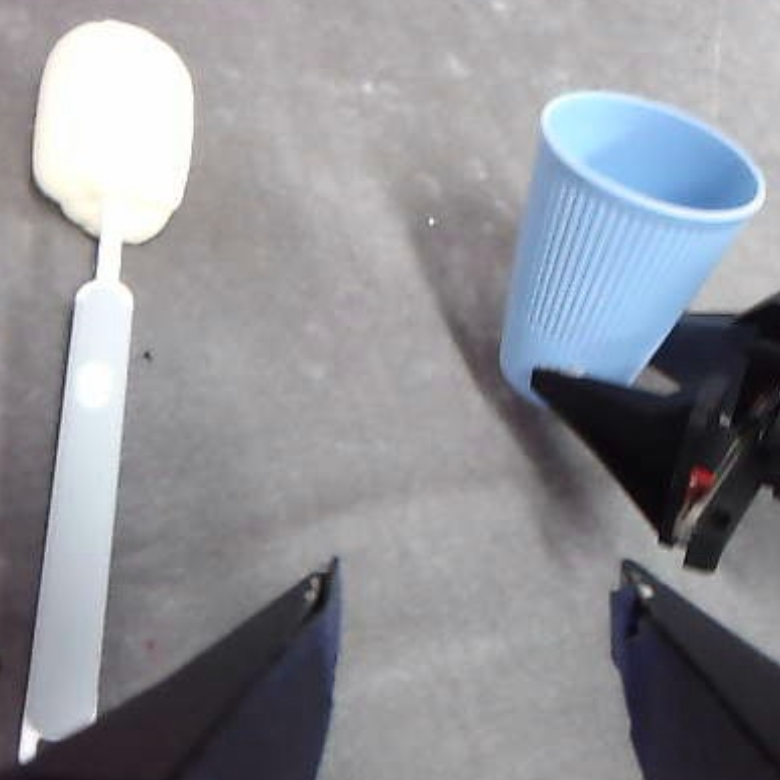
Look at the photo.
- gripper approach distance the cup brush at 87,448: 154 mm
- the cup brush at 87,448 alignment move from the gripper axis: left: 124 mm, then down: 42 mm
